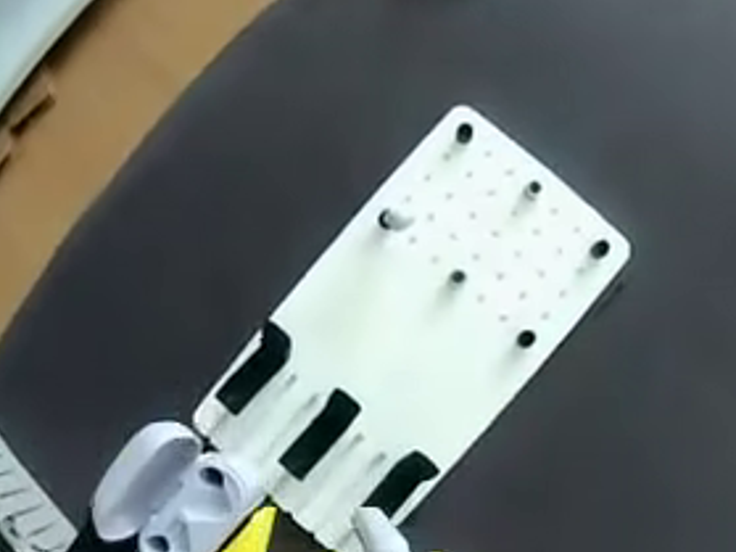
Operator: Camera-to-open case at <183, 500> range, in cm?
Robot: 16.3
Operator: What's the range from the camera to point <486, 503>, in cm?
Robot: 35.5
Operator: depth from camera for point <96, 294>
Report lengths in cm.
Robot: 41.2
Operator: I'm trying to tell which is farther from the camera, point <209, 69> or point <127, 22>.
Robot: point <127, 22>
